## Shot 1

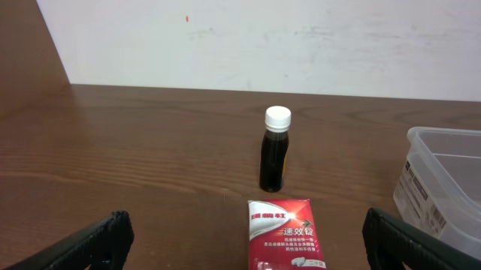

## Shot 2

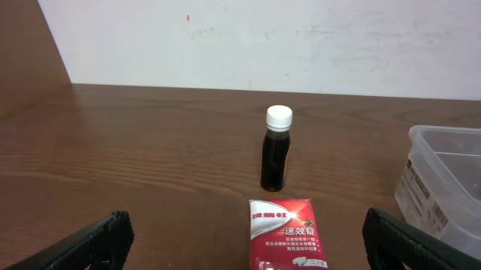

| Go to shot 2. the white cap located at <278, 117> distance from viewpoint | 27.6 centimeters |
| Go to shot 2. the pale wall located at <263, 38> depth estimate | 53.9 centimeters |
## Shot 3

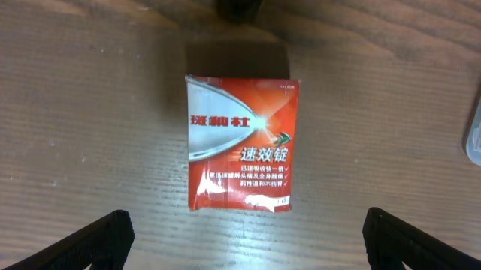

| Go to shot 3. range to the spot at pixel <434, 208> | 21.3 centimeters |
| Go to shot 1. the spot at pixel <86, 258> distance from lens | 7.0 centimeters |
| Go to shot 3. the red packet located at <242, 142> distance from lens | 15.0 centimeters |
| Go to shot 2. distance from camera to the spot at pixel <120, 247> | 8.8 centimeters |
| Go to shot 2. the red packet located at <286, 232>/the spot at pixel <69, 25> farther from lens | The spot at pixel <69, 25> |
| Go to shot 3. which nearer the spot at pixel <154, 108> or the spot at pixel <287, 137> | The spot at pixel <287, 137> |
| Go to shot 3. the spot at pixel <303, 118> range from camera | 18.7 centimeters |
